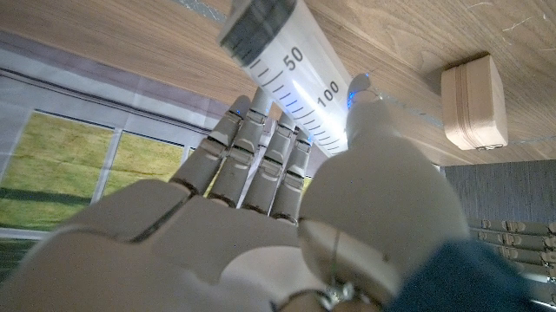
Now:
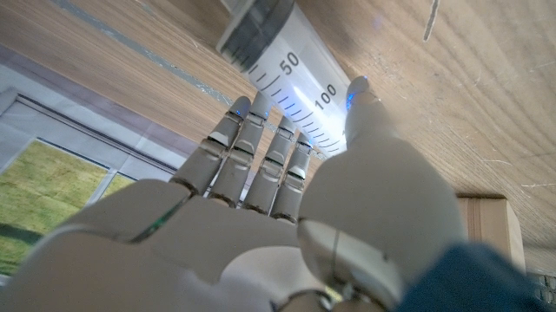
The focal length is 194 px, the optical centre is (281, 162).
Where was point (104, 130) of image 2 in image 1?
[96, 92]
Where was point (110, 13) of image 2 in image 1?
out of view
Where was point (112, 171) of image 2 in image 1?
[117, 130]
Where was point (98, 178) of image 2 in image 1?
[107, 139]
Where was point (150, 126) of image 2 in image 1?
[140, 81]
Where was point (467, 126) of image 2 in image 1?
out of view
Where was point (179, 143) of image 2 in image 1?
[173, 94]
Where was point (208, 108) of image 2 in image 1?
[196, 34]
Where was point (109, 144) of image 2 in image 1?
[105, 105]
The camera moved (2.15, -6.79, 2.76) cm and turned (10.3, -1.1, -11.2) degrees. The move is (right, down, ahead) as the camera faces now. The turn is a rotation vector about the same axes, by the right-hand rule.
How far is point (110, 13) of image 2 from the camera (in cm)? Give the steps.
Match in image 1: out of view, so can't triangulate
Estimated depth ≈ 18.7 cm
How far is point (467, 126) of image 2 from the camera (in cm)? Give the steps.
Match in image 1: out of view, so can't triangulate
Estimated depth ≈ 16.2 cm
